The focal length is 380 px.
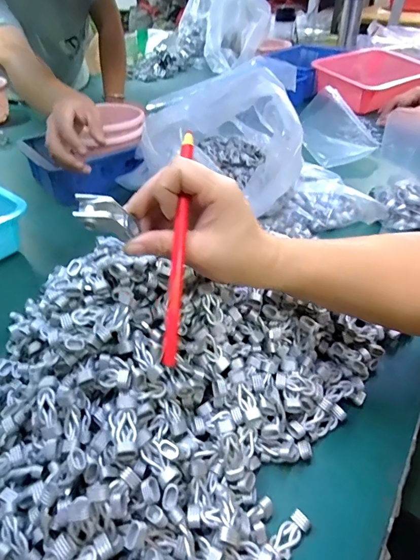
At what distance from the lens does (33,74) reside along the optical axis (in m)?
0.591

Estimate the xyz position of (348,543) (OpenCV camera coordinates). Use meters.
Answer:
(0.101, 0.192, 0.279)

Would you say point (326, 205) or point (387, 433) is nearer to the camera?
point (387, 433)

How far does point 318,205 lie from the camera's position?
59.8cm

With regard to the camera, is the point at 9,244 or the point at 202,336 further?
the point at 9,244

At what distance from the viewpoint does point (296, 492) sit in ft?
1.000

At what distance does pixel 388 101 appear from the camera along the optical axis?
3.024 feet

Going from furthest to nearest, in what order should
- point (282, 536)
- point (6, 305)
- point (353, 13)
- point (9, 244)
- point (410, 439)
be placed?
point (353, 13)
point (9, 244)
point (6, 305)
point (410, 439)
point (282, 536)

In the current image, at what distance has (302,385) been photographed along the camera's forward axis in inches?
13.36

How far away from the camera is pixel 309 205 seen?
0.595m

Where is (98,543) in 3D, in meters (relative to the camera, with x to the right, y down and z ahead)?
(-0.071, 0.167, 0.243)

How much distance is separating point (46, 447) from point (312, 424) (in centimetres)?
21.7

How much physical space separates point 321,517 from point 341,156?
659mm

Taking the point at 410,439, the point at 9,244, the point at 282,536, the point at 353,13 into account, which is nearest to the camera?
the point at 282,536

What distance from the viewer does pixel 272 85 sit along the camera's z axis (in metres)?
0.470

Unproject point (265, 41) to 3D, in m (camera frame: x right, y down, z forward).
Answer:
(0.180, -0.773, 1.247)

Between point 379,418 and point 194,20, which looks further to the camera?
point 194,20

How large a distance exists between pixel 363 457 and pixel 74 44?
100.9 cm

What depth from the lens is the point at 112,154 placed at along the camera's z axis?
677mm

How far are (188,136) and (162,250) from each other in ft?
0.285

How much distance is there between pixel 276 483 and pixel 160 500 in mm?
102

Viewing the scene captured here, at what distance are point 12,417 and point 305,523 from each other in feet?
0.790

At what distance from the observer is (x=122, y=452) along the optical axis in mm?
264
